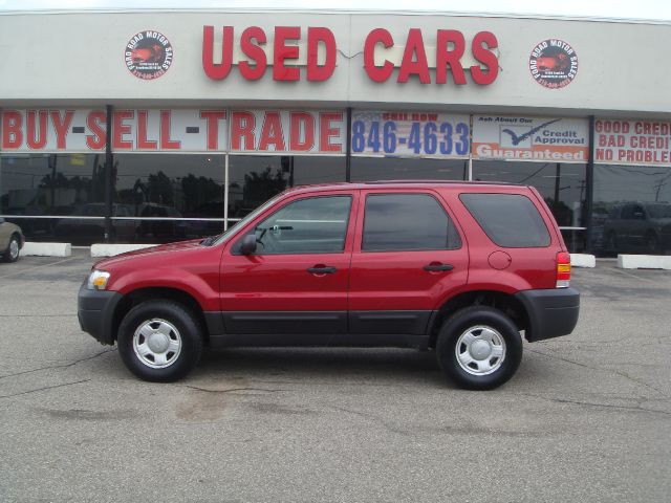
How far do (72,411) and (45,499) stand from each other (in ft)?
5.20

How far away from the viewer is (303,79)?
15.9m

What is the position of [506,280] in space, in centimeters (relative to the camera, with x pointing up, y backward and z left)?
(-26, -586, -157)

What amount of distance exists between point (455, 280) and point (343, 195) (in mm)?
1318

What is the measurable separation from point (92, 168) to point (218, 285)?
13.2 meters

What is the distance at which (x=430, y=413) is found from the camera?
5.29 meters

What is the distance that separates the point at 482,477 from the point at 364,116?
13953mm

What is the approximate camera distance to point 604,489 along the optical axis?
3902 millimetres

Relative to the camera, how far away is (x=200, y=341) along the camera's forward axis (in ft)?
19.5

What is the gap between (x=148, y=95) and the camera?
16188 millimetres

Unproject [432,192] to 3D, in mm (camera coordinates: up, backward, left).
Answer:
(564, -6102, -924)

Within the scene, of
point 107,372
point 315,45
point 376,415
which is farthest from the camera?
point 315,45

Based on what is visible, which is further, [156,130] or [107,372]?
[156,130]

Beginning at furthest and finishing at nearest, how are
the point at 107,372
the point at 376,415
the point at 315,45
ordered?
the point at 315,45 > the point at 107,372 > the point at 376,415

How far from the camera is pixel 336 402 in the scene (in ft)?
18.1

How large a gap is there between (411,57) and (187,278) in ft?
37.8

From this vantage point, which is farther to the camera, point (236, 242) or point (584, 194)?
point (584, 194)

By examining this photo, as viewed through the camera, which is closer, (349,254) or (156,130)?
(349,254)

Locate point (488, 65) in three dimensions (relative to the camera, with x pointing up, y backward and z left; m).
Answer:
(4.59, -15.79, -3.76)

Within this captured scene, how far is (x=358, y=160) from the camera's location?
1719cm

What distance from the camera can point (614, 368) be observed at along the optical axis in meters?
6.85

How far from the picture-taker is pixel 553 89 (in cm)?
1620

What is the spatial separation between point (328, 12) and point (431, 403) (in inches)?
497
